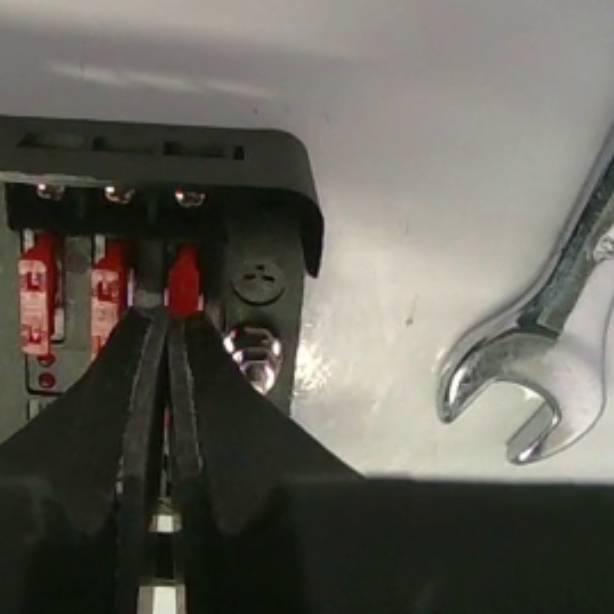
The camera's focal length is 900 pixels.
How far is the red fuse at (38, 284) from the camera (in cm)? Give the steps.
True span ≈ 2.2 cm
Edges: (38, 233), (38, 354)
Span in the image = 354 − 233 = 121 px
Distance from the camera = focal length × true span ÷ span in the image = 900 × 2.2 ÷ 121 = 16.4 cm
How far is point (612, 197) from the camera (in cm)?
17.0
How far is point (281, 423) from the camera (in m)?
0.094
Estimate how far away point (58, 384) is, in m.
0.167
